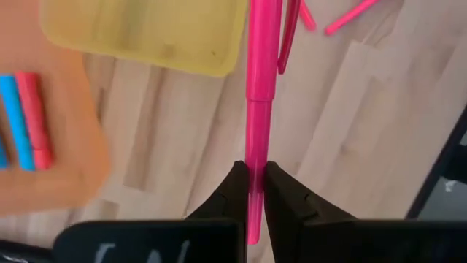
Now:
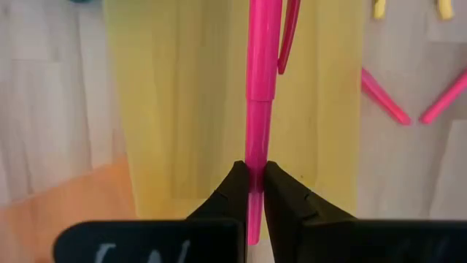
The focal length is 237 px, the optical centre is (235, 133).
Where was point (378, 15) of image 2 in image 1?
out of view
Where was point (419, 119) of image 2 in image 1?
[324, 29]
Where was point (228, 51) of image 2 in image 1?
out of view
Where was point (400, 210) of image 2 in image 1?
[294, 112]
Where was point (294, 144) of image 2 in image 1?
[212, 19]
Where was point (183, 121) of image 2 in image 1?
out of view
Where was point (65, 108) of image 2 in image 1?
out of view
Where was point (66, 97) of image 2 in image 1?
out of view
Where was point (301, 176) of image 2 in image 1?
[213, 52]
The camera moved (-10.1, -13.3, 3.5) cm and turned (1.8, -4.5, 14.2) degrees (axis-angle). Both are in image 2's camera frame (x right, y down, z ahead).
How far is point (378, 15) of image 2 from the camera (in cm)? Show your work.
Same point in image 1: out of view, so can't triangulate
Depth by eye ≈ 23.1 cm
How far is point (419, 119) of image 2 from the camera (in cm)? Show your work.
Same point in image 1: (324, 29)
Lens distortion: small
With the camera's turn undone = (324, 29) rotated by (-1.8, 4.5, -14.2) degrees = (316, 14)
Parallax in y = 14 − 119 = -105 px
Pixels from centre = 14 − 133 = -119 px
Depth = (focal length × move down − pixels from centre × move ahead) / parallax = (237 × (-13.3) − (-119) × 3.5) / (-105) = (-3152.1 − (-416.5)) / (-105) = -2735.6 / (-105) = 26.1 cm
